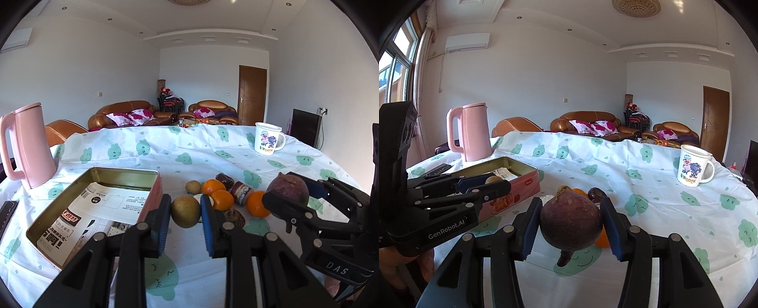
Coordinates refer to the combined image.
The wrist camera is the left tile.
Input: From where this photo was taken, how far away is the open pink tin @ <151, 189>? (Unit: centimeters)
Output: 18.9
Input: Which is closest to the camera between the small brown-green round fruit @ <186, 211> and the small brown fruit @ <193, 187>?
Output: small brown-green round fruit
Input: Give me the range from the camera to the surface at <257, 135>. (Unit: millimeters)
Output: 447
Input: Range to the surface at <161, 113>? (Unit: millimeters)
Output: 3641
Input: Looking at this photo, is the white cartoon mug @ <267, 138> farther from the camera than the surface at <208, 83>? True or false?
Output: false
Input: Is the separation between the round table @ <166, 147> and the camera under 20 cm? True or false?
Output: false
